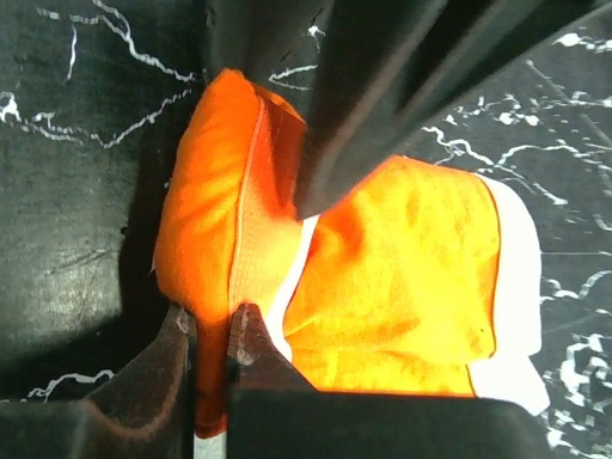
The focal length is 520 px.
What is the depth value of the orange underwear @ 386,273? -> 17.0 cm.
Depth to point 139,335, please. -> 15.2 cm.
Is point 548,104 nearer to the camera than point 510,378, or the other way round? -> Point 510,378.
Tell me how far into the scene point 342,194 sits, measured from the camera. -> 14.0 cm.
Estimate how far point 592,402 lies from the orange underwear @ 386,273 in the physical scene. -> 18.7 cm.
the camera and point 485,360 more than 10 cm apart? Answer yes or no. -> Yes.
